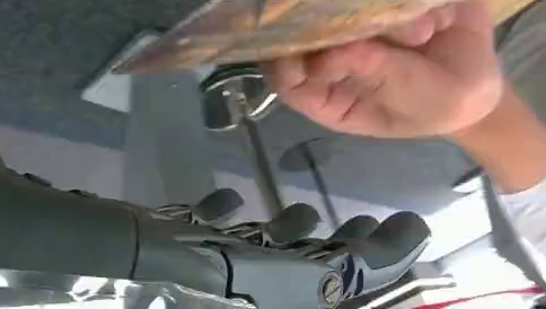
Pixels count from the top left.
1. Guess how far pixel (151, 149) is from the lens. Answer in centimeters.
128.7 cm.
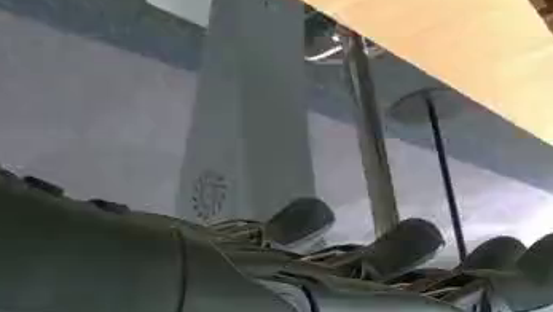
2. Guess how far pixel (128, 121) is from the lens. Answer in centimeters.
226.1 cm.
